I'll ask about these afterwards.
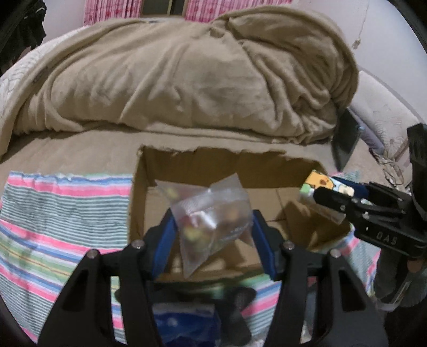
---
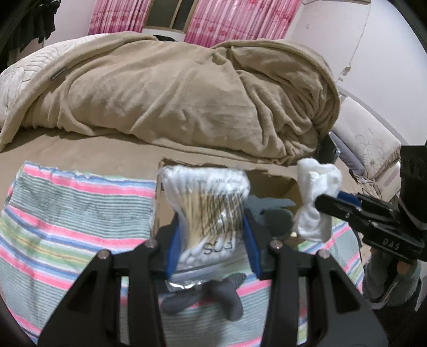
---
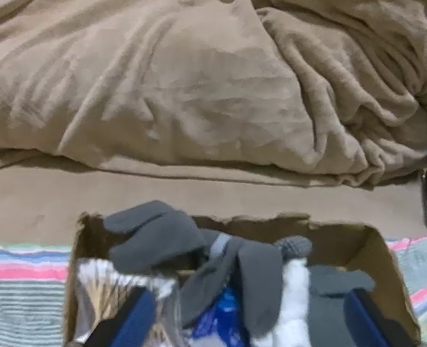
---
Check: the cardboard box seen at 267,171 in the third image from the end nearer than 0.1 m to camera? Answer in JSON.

{"value": false}

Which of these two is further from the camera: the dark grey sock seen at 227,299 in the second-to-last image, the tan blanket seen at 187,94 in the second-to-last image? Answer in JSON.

{"value": "tan blanket"}

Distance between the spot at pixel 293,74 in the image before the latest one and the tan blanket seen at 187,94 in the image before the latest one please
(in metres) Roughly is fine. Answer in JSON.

{"value_m": 0.30}

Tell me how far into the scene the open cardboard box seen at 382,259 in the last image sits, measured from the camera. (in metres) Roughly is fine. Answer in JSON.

{"value_m": 0.22}

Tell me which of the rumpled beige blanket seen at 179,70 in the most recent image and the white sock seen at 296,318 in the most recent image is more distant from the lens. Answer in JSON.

{"value": "rumpled beige blanket"}

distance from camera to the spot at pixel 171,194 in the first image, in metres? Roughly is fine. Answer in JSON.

{"value_m": 0.11}

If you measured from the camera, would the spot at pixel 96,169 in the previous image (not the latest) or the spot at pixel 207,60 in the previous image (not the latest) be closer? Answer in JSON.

{"value": "spot at pixel 96,169 in the previous image (not the latest)"}

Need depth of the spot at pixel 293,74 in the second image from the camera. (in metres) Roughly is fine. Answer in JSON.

{"value_m": 0.36}

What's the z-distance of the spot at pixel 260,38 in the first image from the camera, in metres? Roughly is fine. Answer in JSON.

{"value_m": 0.31}

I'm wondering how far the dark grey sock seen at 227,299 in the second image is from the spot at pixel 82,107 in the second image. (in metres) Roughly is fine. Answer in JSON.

{"value_m": 0.43}

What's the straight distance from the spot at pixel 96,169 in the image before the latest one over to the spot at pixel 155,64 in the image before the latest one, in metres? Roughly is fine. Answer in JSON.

{"value_m": 0.31}

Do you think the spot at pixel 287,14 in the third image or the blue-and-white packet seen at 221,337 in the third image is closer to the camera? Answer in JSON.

{"value": "blue-and-white packet seen at 221,337 in the third image"}

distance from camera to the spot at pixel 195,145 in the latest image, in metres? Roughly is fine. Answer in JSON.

{"value_m": 0.36}

